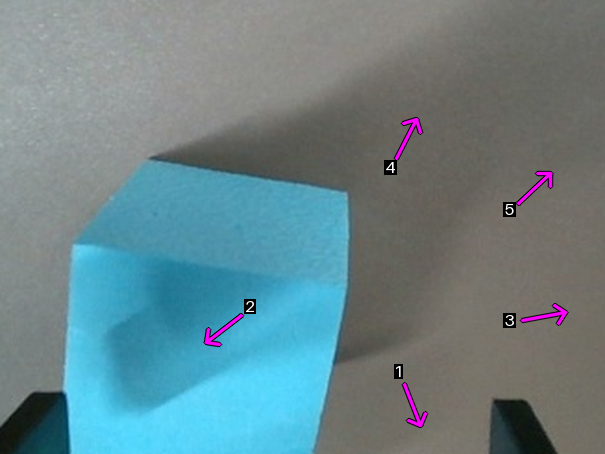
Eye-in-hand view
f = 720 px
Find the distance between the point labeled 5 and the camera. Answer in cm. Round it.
Approx. 20 centimetres.

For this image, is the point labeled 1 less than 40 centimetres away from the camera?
Yes.

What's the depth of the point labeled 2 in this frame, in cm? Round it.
Approx. 16 centimetres.

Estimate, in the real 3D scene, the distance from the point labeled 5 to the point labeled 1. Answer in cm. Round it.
Approx. 9 centimetres.

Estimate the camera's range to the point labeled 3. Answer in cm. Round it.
Approx. 22 centimetres.

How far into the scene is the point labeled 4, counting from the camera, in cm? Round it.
Approx. 20 centimetres.

